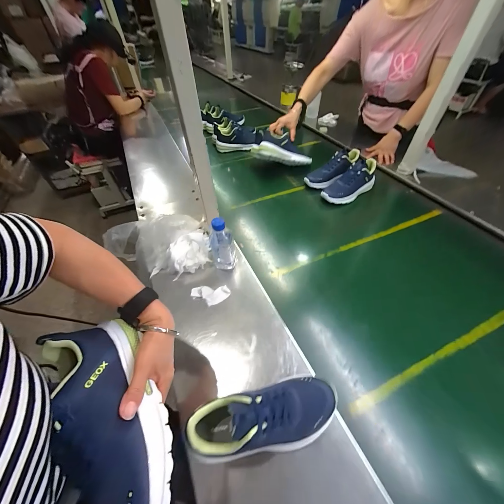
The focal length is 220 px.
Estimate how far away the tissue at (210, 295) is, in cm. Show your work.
Endpoints: (190, 295), (230, 294)
True span ≈ 10.6 cm
Span in pixels = √((230 − 190)² + (295 − 294)²) = 40 px
Depth = focal length × true span / span in pixels = 220 × 10.6 / 40 = 58.3 cm
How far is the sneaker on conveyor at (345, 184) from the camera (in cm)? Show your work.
Endpoints: (327, 202), (376, 161)
True span ≈ 24.3 cm
Span in pixels = √((376 − 327)² + (202 − 161)²) = 64 px
Depth = focal length × true span / span in pixels = 220 × 24.3 / 64 = 83.5 cm
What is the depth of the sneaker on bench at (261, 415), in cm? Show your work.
Endpoints: (186, 443), (336, 401)
True span ≈ 25.6 cm
Span in pixels = √((336 − 186)² + (443 − 401)²) = 156 px
Depth = focal length × true span / span in pixels = 220 × 25.6 / 156 = 36.1 cm
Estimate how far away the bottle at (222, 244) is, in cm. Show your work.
Endpoints: (219, 217), (227, 270)
True span ≈ 14.5 cm
Span in pixels = √((227 − 219)² + (270 − 217)²) = 54 px
Depth = focal length × true span / span in pixels = 220 × 14.5 / 54 = 59.1 cm
